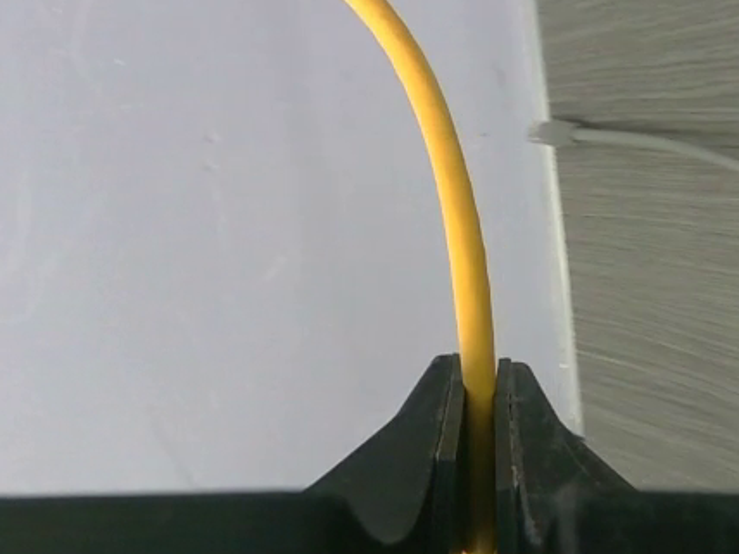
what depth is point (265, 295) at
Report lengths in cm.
approx. 43.4 cm
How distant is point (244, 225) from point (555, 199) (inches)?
approx. 6.9 in
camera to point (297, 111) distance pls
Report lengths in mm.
approx. 426 mm
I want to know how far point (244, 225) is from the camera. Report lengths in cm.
approx. 42.4 cm
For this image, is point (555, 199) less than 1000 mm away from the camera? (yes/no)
yes
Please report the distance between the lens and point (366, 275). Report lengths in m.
approx. 0.458 m
